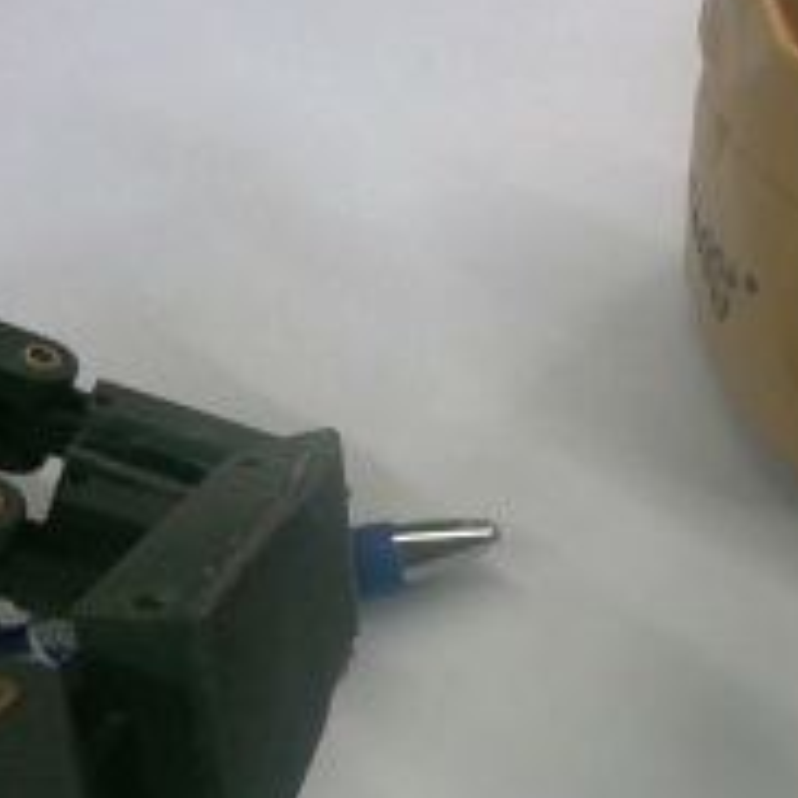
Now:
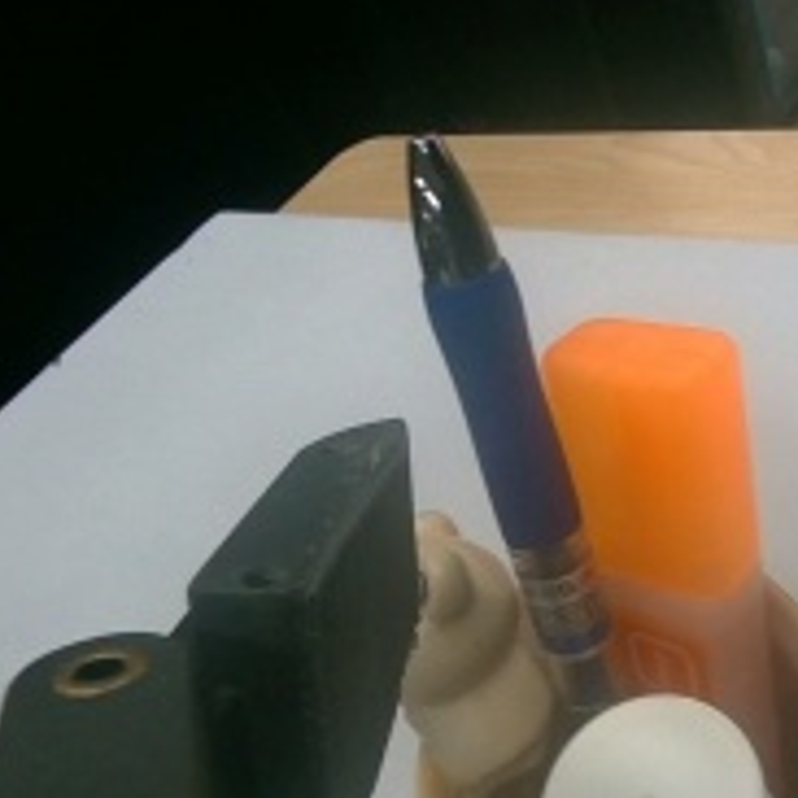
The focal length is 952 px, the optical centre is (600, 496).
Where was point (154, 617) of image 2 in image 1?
[150, 22]
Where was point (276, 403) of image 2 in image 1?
out of view
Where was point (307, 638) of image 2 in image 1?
on the gripper
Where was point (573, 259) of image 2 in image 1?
out of view
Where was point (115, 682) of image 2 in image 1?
on the gripper
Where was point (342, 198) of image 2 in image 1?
out of view
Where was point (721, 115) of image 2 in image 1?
out of view
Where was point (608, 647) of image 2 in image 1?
out of view
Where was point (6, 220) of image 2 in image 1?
out of view
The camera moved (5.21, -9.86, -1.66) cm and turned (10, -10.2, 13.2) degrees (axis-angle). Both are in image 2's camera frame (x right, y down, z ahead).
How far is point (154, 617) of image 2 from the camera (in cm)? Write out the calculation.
Match in image 1: (150, 22)
Lens distortion: small
Corrected for the turn = (150, 22) rotated by (-10, 10.2, -13.2) degrees = (296, 318)
Parallax in y = 318 − 617 = -299 px
Pixels from centre = 318 − 496 = -178 px
Depth = (focal length × move down − pixels from centre × move ahead) / parallax = (952 × (-9.86) − (-178) × (-1.66)) / (-299) = (-9386.72 − 295.48) / (-299) = -9682.2 / (-299) = 32.4 cm
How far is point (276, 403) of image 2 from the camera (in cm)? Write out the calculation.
Match in image 1: out of view, so can't triangulate
Estimated depth ≈ 38.2 cm
